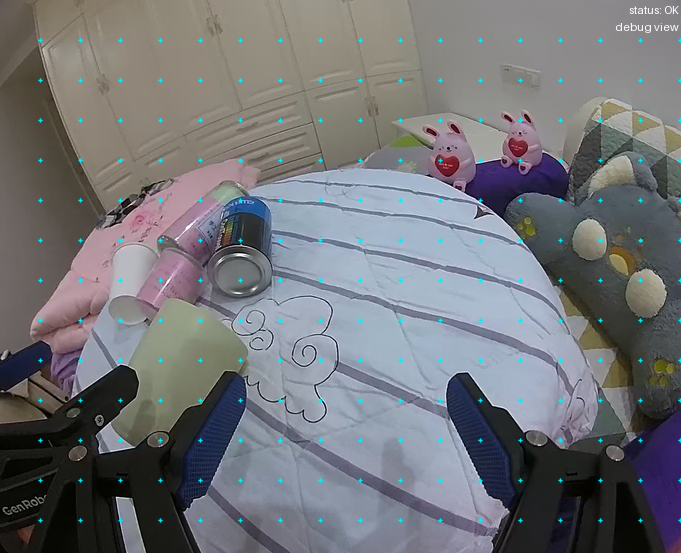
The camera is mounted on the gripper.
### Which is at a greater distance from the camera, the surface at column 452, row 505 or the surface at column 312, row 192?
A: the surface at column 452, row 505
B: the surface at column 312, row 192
B

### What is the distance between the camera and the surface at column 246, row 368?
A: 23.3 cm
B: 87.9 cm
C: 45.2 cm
A

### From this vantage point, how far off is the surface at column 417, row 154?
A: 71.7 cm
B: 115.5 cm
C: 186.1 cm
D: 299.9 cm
B

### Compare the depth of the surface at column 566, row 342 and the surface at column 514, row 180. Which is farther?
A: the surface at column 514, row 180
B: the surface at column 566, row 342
A

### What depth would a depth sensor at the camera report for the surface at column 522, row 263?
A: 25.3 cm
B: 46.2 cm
A

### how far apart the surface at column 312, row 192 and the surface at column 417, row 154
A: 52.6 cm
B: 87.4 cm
B

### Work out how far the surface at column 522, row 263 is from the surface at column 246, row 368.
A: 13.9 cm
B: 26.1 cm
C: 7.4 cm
B

